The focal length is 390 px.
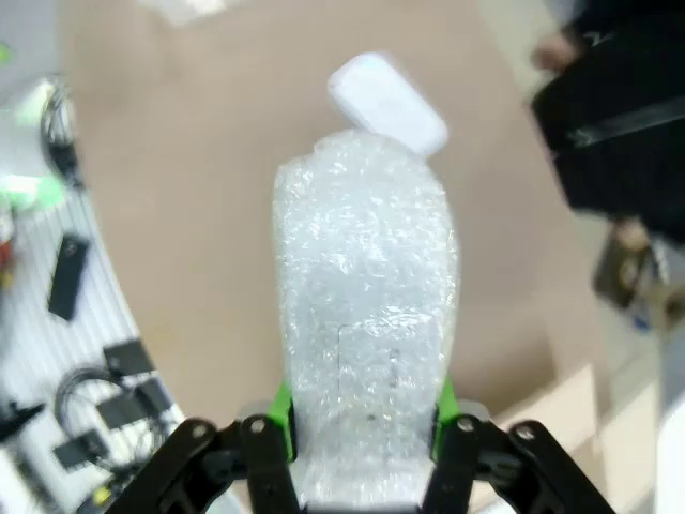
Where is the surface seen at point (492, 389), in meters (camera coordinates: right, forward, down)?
(0.208, 0.491, 0.169)

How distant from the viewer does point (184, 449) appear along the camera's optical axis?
3.49 inches

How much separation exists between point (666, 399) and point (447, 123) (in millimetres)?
2151

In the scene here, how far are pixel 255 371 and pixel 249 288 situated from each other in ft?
0.339

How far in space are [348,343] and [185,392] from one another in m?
0.431

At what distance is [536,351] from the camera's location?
49.4cm

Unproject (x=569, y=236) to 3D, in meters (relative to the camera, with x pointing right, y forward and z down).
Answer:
(0.324, 0.487, -0.044)

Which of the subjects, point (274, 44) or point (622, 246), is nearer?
point (274, 44)

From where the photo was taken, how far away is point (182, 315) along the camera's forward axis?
0.451 m

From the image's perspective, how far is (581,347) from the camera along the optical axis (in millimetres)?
501

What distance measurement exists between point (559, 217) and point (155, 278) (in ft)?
1.787

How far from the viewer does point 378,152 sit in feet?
0.355

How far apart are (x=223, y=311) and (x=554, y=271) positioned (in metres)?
0.447

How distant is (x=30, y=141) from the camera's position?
1.589 feet

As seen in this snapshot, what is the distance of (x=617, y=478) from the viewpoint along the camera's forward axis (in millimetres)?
412

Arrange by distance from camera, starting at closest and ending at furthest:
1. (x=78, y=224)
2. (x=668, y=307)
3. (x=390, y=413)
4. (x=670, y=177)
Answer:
(x=390, y=413) → (x=670, y=177) → (x=78, y=224) → (x=668, y=307)

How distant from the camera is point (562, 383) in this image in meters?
0.365

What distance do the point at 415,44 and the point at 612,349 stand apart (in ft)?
5.766

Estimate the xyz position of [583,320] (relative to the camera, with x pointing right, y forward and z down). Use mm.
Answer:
(360, 498, 80)

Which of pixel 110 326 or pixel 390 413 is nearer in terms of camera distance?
pixel 390 413

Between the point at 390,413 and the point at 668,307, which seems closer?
the point at 390,413

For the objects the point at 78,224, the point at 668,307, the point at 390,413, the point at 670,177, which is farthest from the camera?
the point at 668,307

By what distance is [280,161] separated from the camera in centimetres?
44.8
